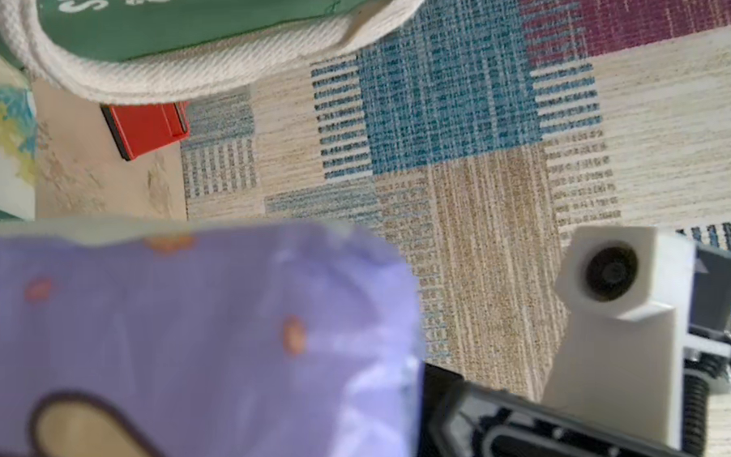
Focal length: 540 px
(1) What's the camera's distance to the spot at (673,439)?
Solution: 215 mm
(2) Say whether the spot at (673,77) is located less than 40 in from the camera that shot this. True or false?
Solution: True
